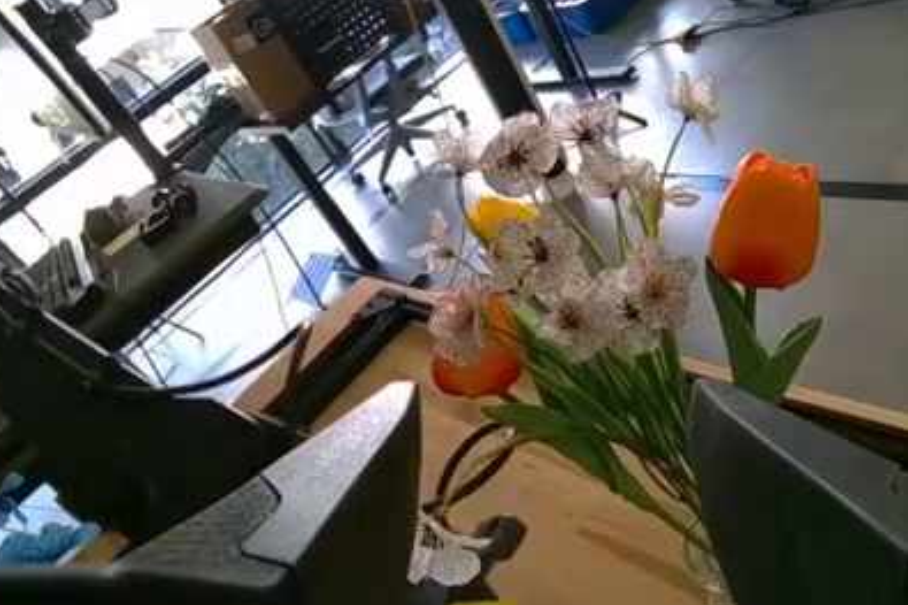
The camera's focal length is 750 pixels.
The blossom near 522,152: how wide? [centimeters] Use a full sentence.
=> The breadth of the blossom near 522,152 is about 3.1cm.
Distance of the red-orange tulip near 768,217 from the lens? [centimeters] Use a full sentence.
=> The camera is separated from the red-orange tulip near 768,217 by 23.6cm.
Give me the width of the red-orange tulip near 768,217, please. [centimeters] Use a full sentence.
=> The width across the red-orange tulip near 768,217 works out to 3.2cm.
